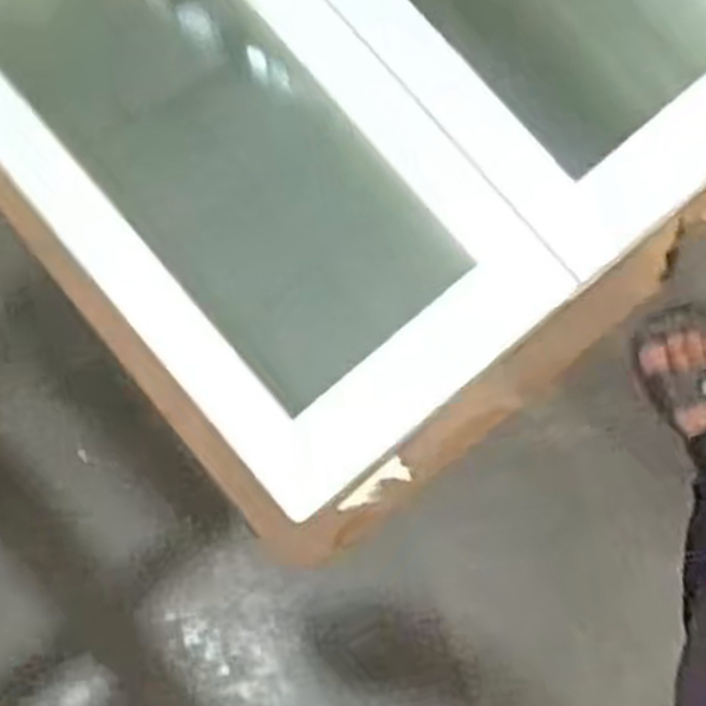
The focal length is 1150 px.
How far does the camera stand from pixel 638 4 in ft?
2.885

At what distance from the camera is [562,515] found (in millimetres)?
1220

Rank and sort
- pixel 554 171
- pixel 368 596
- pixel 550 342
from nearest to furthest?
pixel 554 171 → pixel 550 342 → pixel 368 596

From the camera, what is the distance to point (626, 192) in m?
0.861

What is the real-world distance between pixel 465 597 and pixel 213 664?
0.282 metres

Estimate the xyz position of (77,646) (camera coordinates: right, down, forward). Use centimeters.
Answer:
(-30.4, 32.4, 125.8)

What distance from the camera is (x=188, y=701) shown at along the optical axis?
124.1 centimetres

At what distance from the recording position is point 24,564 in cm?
127.1

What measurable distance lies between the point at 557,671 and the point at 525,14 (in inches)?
27.02

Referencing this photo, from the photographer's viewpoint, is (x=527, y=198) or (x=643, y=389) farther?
(x=643, y=389)

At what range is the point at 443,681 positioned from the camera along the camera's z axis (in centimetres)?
123.6

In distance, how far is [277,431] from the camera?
86.3cm

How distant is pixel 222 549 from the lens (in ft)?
4.095

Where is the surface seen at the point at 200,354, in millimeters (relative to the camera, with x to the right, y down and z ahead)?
(-116, 1, 868)

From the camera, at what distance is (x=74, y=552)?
1.270 metres

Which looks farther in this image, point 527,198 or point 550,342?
point 550,342

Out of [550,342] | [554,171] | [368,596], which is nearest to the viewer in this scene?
[554,171]

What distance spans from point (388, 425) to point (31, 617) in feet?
1.973

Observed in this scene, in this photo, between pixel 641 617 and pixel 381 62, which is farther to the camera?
pixel 641 617

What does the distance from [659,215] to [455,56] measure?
0.638 ft

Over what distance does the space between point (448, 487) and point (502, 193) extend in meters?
0.448

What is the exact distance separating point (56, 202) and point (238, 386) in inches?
8.25

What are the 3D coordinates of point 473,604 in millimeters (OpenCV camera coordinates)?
(130, 271, 1241)
